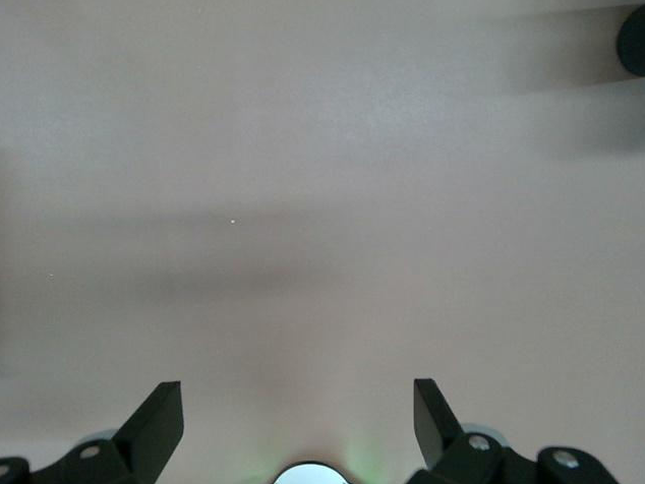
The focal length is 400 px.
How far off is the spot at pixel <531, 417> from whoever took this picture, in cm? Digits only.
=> 68.4
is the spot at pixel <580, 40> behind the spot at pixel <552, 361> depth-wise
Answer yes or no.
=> no
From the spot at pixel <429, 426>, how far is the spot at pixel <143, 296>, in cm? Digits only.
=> 61.6
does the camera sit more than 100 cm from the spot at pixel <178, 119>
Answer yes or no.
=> no
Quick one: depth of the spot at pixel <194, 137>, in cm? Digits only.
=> 58.7
